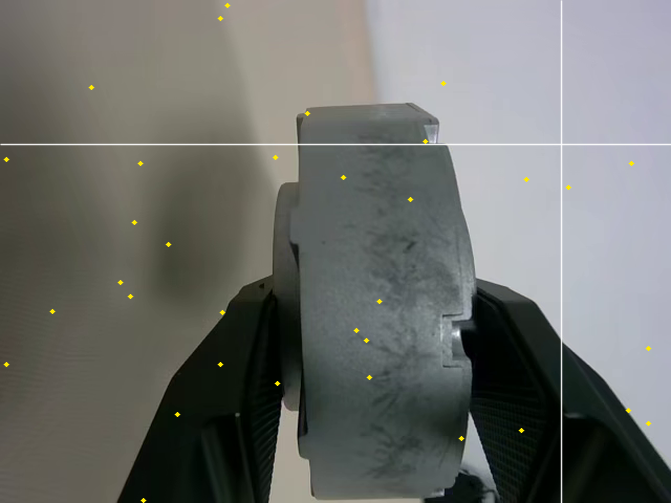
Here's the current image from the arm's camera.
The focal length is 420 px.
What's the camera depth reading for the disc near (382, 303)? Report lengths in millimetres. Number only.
68

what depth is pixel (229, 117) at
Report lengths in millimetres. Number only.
164

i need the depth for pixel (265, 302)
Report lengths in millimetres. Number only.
81

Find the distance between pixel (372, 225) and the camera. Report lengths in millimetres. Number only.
73

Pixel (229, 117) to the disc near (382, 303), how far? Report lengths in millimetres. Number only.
125

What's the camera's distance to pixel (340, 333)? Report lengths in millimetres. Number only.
67

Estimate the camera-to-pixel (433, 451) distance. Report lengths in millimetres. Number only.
72

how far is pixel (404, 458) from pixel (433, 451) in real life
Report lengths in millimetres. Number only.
5

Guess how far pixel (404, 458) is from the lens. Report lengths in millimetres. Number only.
73

